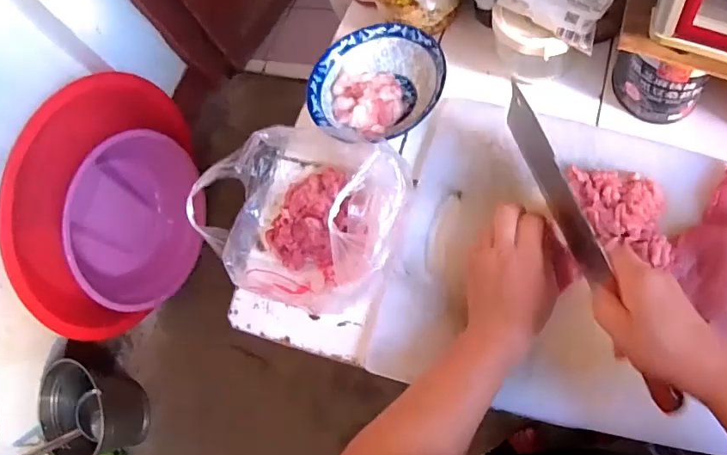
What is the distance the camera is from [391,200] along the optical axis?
1.639 feet

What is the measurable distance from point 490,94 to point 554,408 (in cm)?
33.8

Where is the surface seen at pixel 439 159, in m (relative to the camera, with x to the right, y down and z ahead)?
(0.076, -0.070, 0.536)

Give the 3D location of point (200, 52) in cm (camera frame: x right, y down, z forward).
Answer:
(-57.1, -57.4, 164.8)

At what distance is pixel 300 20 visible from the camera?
6.283 ft

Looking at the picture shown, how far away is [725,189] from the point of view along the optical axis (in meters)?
0.425

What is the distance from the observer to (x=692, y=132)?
0.488 metres

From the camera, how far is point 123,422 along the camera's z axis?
60.91 inches

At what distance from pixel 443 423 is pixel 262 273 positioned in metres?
0.249

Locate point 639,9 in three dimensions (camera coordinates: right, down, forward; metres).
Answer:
(0.225, -0.195, 0.383)

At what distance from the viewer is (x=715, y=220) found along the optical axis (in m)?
0.426

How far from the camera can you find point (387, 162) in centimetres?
49.4

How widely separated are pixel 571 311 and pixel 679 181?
0.174 metres

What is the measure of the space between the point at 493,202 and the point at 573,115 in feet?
0.443

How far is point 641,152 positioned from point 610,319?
233 mm

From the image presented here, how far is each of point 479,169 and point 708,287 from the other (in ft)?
0.829

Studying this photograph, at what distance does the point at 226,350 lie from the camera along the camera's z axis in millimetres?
1422

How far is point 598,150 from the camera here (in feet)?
1.640
